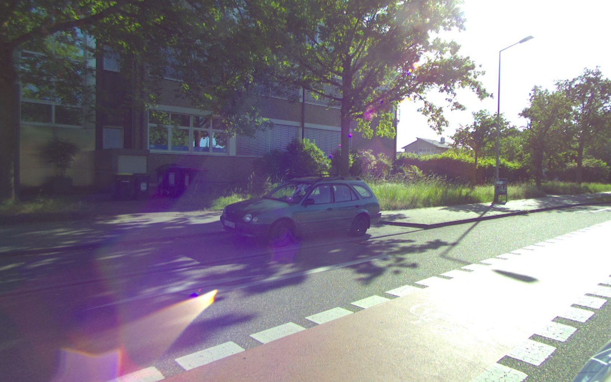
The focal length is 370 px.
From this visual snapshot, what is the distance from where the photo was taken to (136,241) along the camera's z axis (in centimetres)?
765

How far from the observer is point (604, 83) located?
115ft

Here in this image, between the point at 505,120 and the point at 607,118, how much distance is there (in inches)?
806

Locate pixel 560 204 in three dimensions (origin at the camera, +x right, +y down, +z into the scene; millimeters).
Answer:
(13081, 636, 19007)

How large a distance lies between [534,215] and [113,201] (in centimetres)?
1587

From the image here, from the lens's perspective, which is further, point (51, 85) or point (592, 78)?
point (592, 78)

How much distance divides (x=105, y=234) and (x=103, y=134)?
39.8ft

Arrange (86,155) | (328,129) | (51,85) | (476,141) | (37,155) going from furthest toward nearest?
(328,129), (476,141), (86,155), (37,155), (51,85)

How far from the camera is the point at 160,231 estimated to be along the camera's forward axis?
333 inches

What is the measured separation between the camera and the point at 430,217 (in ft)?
40.0

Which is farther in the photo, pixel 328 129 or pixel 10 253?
pixel 328 129

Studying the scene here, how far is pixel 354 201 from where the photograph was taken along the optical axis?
9145mm

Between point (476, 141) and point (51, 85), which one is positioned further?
point (476, 141)

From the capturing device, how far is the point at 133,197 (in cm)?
1507

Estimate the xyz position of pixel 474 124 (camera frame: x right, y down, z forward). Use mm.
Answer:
(11233, -4249, 24358)

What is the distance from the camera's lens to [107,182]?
15.2 m

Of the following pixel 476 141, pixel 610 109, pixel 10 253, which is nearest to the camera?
pixel 10 253

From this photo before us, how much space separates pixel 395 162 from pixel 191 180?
21.2 metres

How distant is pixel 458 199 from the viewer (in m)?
18.3

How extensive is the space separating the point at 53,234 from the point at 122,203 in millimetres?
5635

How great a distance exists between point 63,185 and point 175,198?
4.47m

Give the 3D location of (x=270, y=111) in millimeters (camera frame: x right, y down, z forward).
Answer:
(-2265, -4896, 23400)

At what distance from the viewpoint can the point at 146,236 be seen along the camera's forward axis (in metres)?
7.90
